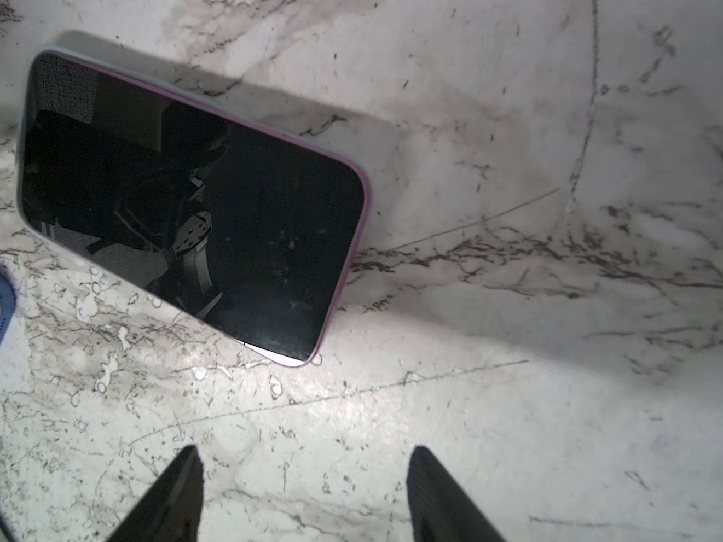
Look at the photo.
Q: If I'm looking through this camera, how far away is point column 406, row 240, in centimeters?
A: 13.4 centimeters.
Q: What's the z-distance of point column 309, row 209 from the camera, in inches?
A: 4.7 inches.
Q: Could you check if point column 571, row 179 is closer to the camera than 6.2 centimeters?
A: No.
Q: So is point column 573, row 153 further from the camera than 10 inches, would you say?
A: No.
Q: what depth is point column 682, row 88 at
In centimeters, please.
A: 11.7 centimeters.
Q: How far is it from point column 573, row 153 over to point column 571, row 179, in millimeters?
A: 7 millimeters.
